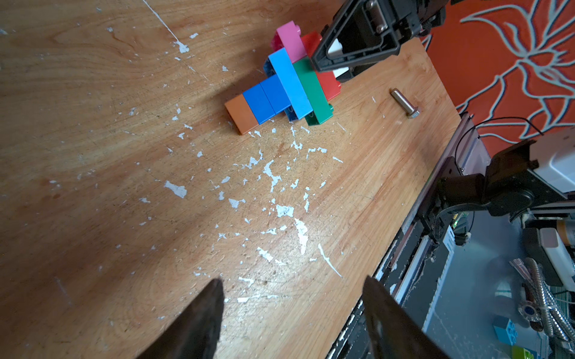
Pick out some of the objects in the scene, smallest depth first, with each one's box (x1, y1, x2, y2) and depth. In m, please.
1. blue toy block: [243, 84, 276, 125], 0.211 m
2. blue toy block: [261, 74, 290, 115], 0.214 m
3. blue toy block: [264, 48, 313, 121], 0.214 m
4. blue toy block: [492, 315, 518, 346], 0.389 m

